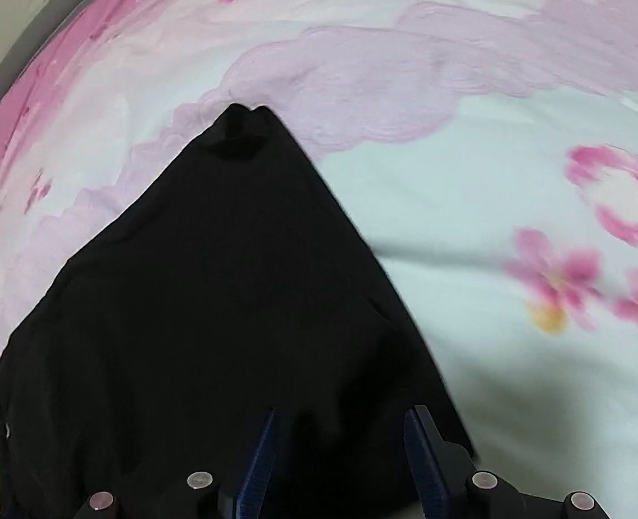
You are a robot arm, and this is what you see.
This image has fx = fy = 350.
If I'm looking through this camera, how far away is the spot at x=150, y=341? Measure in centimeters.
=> 20.8 centimeters
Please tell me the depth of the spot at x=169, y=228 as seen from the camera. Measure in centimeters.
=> 23.6 centimeters
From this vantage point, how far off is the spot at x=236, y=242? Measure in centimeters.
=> 21.3 centimeters
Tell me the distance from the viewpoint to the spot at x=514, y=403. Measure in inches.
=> 5.3 inches
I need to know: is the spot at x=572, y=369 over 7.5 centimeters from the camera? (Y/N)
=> Y
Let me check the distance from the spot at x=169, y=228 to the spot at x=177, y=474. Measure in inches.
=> 6.5 inches
